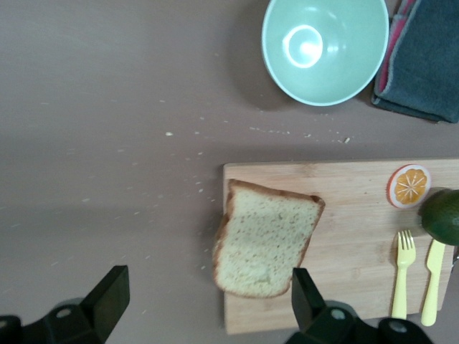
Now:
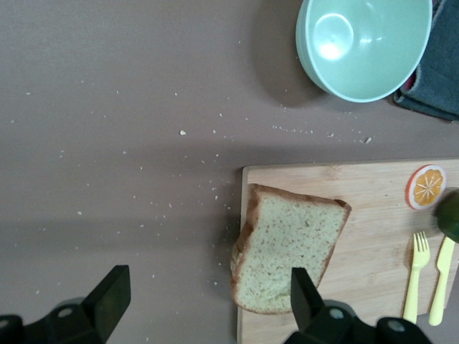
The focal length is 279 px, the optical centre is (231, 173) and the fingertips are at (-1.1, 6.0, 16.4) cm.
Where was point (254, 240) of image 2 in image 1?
[231, 229]
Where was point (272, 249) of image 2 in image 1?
[247, 238]
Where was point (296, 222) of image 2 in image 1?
[270, 214]
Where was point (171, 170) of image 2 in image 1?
[160, 166]
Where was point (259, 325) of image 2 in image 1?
[242, 308]
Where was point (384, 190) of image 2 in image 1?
[363, 188]
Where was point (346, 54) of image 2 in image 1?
[317, 62]
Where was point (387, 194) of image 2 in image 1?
[367, 192]
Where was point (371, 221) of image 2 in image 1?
[351, 217]
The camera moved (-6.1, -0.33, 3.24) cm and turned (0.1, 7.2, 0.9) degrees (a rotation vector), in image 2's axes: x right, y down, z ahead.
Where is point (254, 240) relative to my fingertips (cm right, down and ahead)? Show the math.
Match in image 1: (231, 229)
Lens distortion: small
With the camera's turn undone = (231, 229) rotated by (-0.1, -7.2, -0.9) degrees = (197, 230)
Disparity in x = 197 - 254 = -57 px
Pixels from centre = 197 - 231 = -34 px
Depth = (focal length × move right - pixels from centre × move ahead) / disparity = (279 × (-6.1) - (-34) × 3.24) / (-57) = (-1701.9 - (-110.16)) / (-57) = -1591.74 / (-57) = 27.9 cm
Right of the camera = (x - centre x) × depth / focal length = (254 - 231) × 27.9 / 279 = 2.3 cm
Down from the camera = (y - centre y) × depth / focal length = (240 - 173) × 27.9 / 279 = 6.7 cm
From the fingertips = (right, down, depth) - fingertips = (2.3, 6.7, 27.9) - (-1.1, 6.0, 16.4) = (3.4, 0.7, 11.5) cm
Would the fingertips close on that exact spot? no
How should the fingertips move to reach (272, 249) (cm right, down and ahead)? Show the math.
Match in image 1: (247, 238)
Lens distortion: small
With the camera's turn undone = (247, 238) rotated by (-0.1, -7.2, -0.9) degrees = (213, 239)
Disparity in x = 213 - 272 = -59 px
Pixels from centre = 213 - 231 = -18 px
Depth = (focal length × move right - pixels from centre × move ahead) / disparity = (279 × (-6.1) - (-18) × 3.24) / (-59) = (-1701.9 - (-58.32)) / (-59) = -1643.58 / (-59) = 27.9 cm
Right of the camera = (x - centre x) × depth / focal length = (272 - 231) × 27.9 / 279 = 4.1 cm
Down from the camera = (y - centre y) × depth / focal length = (249 - 173) × 27.9 / 279 = 7.6 cm
From the fingertips = (right, down, depth) - fingertips = (4.1, 7.6, 27.9) - (-1.1, 6.0, 16.4) = (5.2, 1.6, 11.5) cm
Would the fingertips close on that exact spot? no
